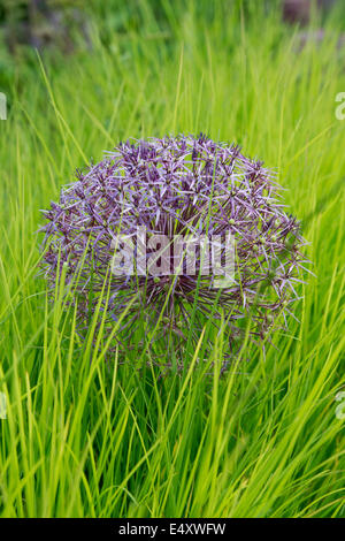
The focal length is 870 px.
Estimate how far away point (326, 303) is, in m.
0.724
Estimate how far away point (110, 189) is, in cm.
57.9
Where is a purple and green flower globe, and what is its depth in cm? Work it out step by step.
Pixel: (163, 273)
Endpoints: (46, 225), (301, 266)
Apparent size = sqrt((301 - 46)**2 + (266 - 225)**2) = 258 px
True size ~ 17.5 cm
Distance from the camera = focal length * true size / apparent size = 870 * 17.5 / 258 = 59.0 cm
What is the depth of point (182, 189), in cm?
58.5
